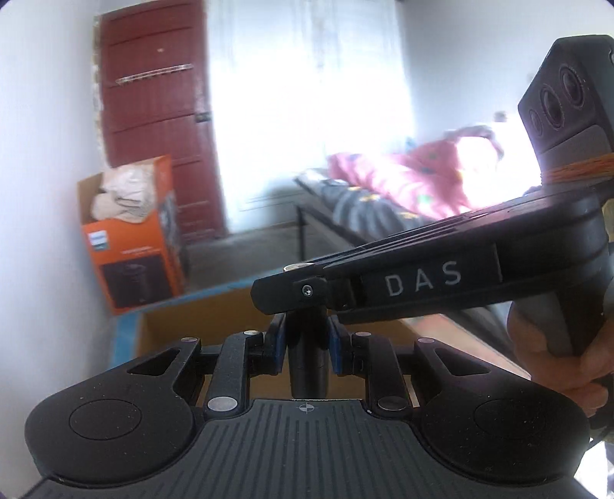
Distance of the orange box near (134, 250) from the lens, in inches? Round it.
From the lens, the orange box near (134, 250) is about 45 inches away.
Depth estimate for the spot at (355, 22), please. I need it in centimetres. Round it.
Seen from the camera, the spot at (355, 22) lies at a depth of 172 centimetres.
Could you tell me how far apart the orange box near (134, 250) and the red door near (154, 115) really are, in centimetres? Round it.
Taking depth into account, the orange box near (134, 250) and the red door near (154, 115) are 102 centimetres apart.
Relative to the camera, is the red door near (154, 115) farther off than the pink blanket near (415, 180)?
Yes
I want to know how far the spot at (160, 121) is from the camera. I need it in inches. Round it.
The spot at (160, 121) sits 62 inches from the camera.
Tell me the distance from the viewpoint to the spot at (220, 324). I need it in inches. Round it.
The distance from the camera to the spot at (220, 324) is 16 inches.
